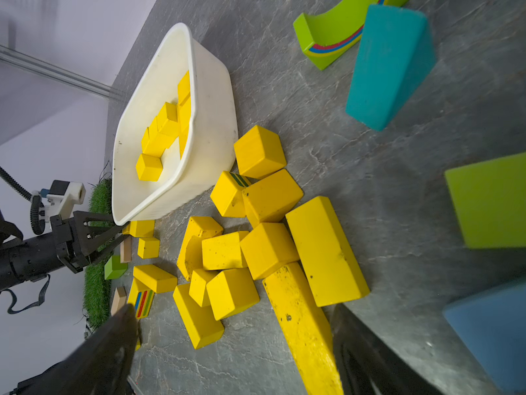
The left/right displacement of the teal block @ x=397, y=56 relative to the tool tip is 8.2 centimeters to the right.
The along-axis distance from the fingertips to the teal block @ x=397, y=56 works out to 6.5 centimeters.
